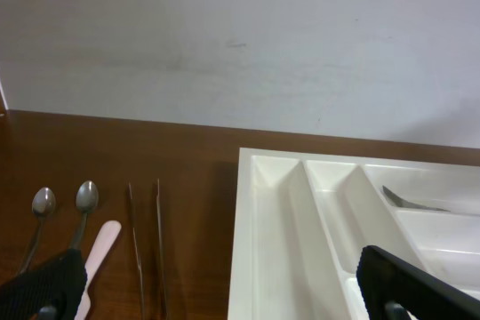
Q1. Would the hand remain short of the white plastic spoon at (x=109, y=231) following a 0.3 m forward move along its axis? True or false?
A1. false

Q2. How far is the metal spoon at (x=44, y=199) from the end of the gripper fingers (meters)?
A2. 0.35

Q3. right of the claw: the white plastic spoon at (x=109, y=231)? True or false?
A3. false

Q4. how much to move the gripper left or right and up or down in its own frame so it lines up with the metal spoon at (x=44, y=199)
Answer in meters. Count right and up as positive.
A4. (-0.23, -0.13)

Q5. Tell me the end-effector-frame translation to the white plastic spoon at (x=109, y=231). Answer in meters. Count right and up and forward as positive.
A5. (-0.13, -0.15, 0.19)

